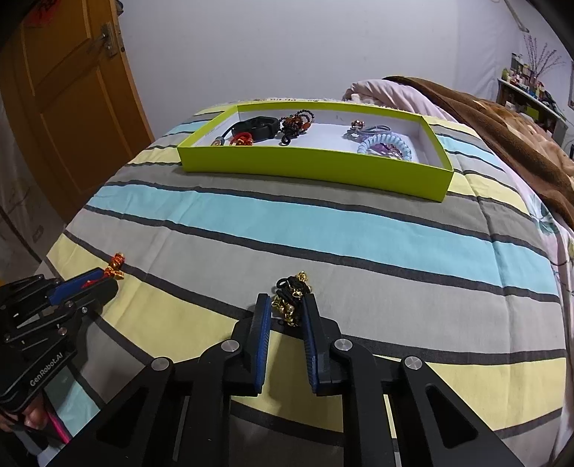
**Which is farther from the spot the photo was taken from, the green tray seen at (315,169) or pixel (319,62)?**
Pixel (319,62).

**Pixel (134,178) closer than 0.12 meters to the lens? Write 1 for yes and 0 for no.**
0

**What's the camera's distance to pixel (315,240)?**
0.158 meters.

**Please determine how far apart the green tray seen at (315,169) and pixel (134,178) are.**
0.244 meters.

**please estimate depth for pixel (271,389)**
0.095 meters.

**Can you tell me which is farther away, pixel (446,390) or pixel (221,192)?**
Pixel (221,192).

**Is pixel (361,364) out past 0.1 meters from the camera? Write 1 for yes and 0 for no.**
0

